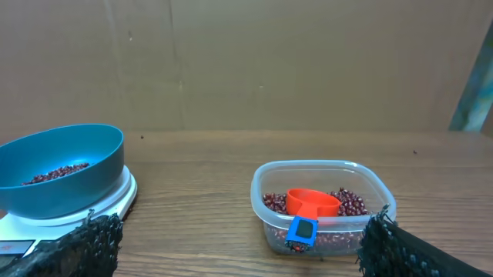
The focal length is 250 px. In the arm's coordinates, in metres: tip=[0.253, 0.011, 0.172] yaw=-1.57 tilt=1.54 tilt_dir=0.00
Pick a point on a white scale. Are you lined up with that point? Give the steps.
White scale: at (25, 231)
Where the gripper would land if it went straight down: below the image
Offset right in the image ≈ -0.274 m
Offset up in the image ≈ 0.152 m
Image right, in the arm's axes = (cos(yaw), sin(yaw)) = (cos(-1.57), sin(-1.57)) = (0.001, -1.000)
Image up, in the arm's axes = (-sin(yaw), cos(yaw)) = (1.000, 0.001)
Move = offset right × image right + offset up × image up = -0.274 × (0.001, -1.000) + 0.152 × (1.000, 0.001) = (0.152, 0.274) m
New position = tip + move = (0.253, 0.011) + (0.152, 0.274) = (0.405, 0.285) m
Length of the move = √(0.152² + 0.274²) = 0.313 m
Lined up (within 0.02 m)? 0.313 ≥ 0.02, so no
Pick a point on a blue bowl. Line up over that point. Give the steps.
Blue bowl: at (74, 145)
Where the gripper would land if it went straight down: below the image
Offset right in the image ≈ -0.279 m
Offset up in the image ≈ 0.285 m
Image right, in the arm's axes = (cos(yaw), sin(yaw)) = (cos(-1.57), sin(-1.57)) = (0.001, -1.000)
Image up, in the arm's axes = (-sin(yaw), cos(yaw)) = (1.000, 0.001)
Move = offset right × image right + offset up × image up = -0.279 × (0.001, -1.000) + 0.285 × (1.000, 0.001) = (0.285, 0.279) m
New position = tip + move = (0.253, 0.011) + (0.285, 0.279) = (0.538, 0.290) m
Length of the move = √(0.285² + 0.279²) = 0.399 m
Lined up before moving (within 0.02 m)? 0.399 ≥ 0.02, so no
